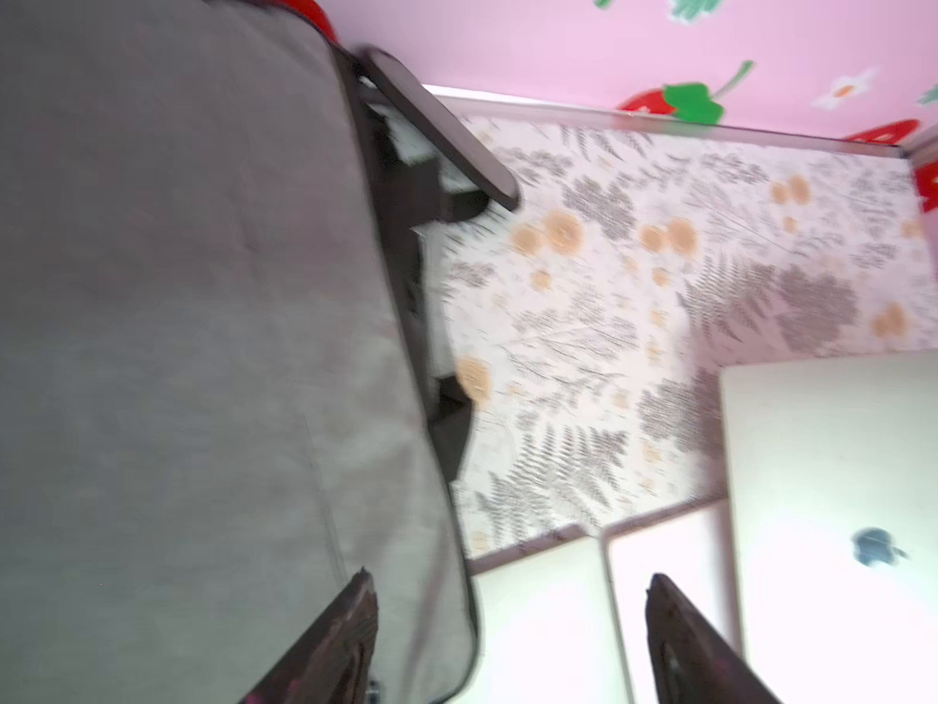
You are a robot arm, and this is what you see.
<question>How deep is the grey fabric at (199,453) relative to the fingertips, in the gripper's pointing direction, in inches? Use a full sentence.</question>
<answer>The along-axis distance from the fingertips to the grey fabric at (199,453) works out to 3 inches.</answer>
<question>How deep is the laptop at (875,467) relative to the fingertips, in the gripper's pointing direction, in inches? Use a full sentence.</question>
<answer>The along-axis distance from the fingertips to the laptop at (875,467) works out to 7 inches.</answer>
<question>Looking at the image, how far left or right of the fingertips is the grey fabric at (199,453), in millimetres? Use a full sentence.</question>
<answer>To line the gripper up with the grey fabric at (199,453), it needs to move 151 millimetres to the left.</answer>
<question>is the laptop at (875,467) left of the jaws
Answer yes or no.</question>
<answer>No</answer>
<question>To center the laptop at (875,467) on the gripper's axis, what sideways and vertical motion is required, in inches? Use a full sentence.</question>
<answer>To center the laptop at (875,467) on the tool axis, the gripper moves 12 inches to the right and 5 inches down.</answer>
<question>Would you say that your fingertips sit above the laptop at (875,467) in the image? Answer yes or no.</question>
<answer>No.</answer>
